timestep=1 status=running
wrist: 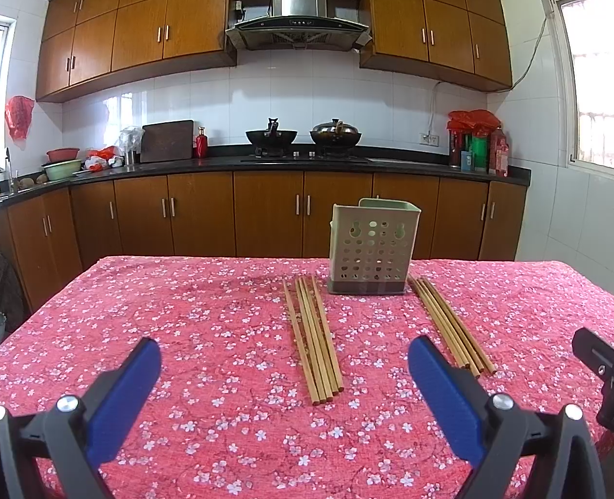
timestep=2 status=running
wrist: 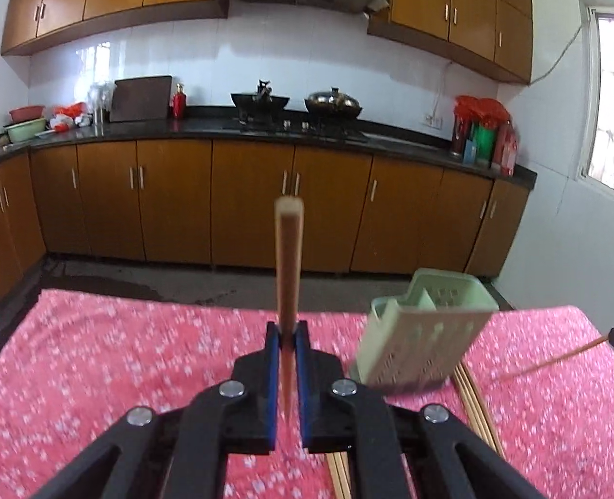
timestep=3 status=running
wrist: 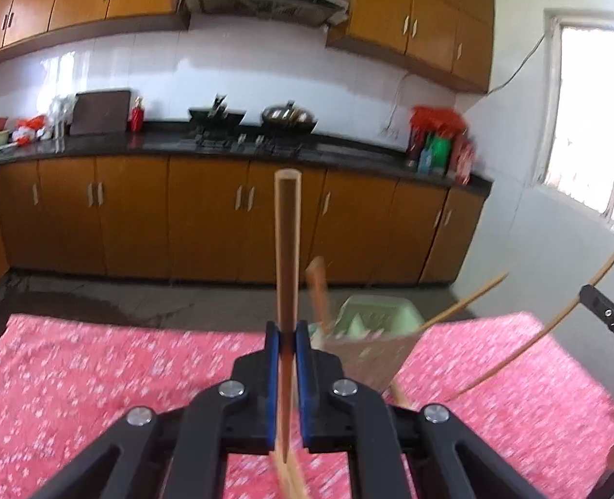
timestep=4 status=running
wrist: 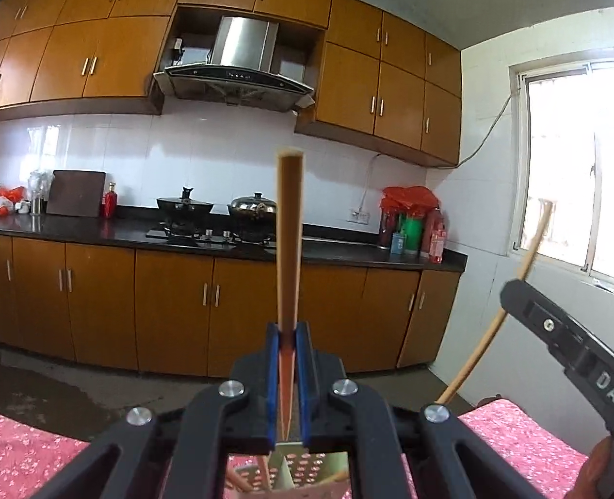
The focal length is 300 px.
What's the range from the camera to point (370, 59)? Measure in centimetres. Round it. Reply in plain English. The camera is 156 cm from point (370, 59).
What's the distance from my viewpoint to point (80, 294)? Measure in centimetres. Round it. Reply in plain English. The camera is 113 cm from point (80, 294).
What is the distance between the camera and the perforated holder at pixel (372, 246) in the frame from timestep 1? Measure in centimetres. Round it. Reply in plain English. Approximately 44 cm.
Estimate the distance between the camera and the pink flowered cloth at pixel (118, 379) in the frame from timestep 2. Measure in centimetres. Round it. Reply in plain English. It's 27 cm away.
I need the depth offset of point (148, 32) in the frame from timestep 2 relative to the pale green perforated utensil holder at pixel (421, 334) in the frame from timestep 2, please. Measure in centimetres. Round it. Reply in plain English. Close to 107 cm.
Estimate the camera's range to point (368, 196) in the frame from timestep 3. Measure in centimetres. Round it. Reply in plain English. It's roughly 155 cm from the lens.
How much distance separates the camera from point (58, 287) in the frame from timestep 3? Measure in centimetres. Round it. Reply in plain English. 126 cm from the camera.
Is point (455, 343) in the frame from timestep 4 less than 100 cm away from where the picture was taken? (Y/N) N
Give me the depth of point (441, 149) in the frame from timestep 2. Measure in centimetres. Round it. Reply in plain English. 185 cm from the camera.
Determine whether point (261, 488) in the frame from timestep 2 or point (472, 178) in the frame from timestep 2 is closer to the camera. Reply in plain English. Pretty sure it's point (261, 488) in the frame from timestep 2.
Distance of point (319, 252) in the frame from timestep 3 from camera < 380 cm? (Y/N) Y
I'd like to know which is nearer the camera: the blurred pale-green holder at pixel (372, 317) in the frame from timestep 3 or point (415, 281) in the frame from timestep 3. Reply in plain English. I'd say the blurred pale-green holder at pixel (372, 317) in the frame from timestep 3.
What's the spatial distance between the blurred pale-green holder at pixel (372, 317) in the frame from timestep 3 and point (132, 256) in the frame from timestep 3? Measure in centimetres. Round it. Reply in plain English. About 142 cm apart.
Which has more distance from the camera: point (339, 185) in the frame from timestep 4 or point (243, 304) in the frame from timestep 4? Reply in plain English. Point (339, 185) in the frame from timestep 4 is deeper.
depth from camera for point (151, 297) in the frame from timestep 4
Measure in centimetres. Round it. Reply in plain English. I'd estimate 126 cm.
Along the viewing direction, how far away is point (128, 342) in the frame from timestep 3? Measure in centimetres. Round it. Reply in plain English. Close to 38 cm.
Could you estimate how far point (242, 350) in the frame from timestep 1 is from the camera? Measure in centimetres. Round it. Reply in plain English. I'd estimate 33 cm.
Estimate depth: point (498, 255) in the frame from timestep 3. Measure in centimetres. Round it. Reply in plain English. The camera is 165 cm from point (498, 255) in the frame from timestep 3.
